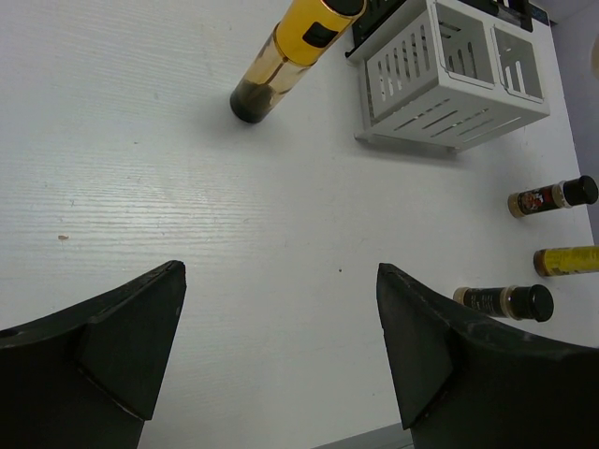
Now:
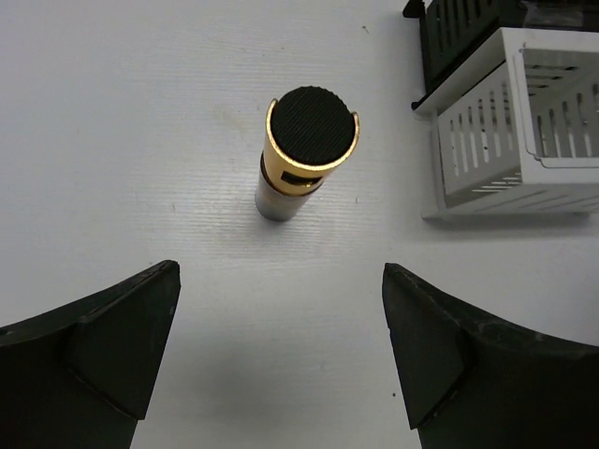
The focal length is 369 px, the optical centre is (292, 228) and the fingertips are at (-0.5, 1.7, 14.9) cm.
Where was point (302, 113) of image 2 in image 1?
out of view
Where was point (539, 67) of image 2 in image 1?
[442, 24]
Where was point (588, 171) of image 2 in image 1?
[475, 87]
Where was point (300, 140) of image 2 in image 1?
out of view
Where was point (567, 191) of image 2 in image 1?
[460, 104]
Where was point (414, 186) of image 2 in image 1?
[348, 114]
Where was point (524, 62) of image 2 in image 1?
[436, 12]
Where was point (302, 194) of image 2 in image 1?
[304, 65]
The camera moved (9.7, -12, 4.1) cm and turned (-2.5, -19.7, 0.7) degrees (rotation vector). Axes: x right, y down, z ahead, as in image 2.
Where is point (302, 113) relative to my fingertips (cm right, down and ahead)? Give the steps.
In image 1: out of view, so can't triangulate
Depth by eye ≈ 16.6 cm
Right of the camera = (x - centre x) × depth / focal length = (302 - 292) × 16.6 / 369 = 0.4 cm
Down from the camera = (y - centre y) × depth / focal length = (113 - 228) × 16.6 / 369 = -5.2 cm
From the fingertips = (right, down, depth) - fingertips = (0.4, -5.2, 16.6) - (-0.5, 1.7, 14.9) = (0.9, -6.9, 1.7) cm
Between the fingers? no
